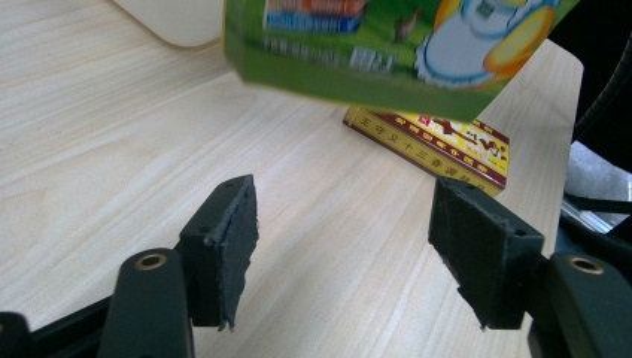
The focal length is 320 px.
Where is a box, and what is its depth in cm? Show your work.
Pixel: (459, 151)
Edge pixels: (349, 109), (508, 165)
Size in the image = √((508 - 349)² + (165 - 109)²) = 169 px
Actual size ≈ 12.0 cm
Depth = focal length × actual size / size in the image = 320 × 12.0 / 169 = 22.7 cm
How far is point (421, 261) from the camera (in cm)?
19.3
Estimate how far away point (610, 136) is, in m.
1.242
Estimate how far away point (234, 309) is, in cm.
7.9
